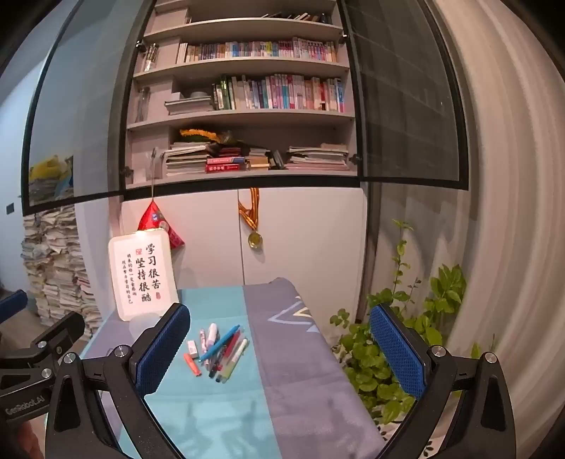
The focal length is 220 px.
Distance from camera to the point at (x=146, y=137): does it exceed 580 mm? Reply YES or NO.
YES
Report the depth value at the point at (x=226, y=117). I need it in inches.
31.0 in
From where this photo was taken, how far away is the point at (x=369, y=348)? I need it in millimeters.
531 mm
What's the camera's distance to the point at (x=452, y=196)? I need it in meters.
0.501 m
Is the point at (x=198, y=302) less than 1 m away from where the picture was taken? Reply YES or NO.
YES
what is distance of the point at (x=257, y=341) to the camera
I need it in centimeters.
44.2 cm
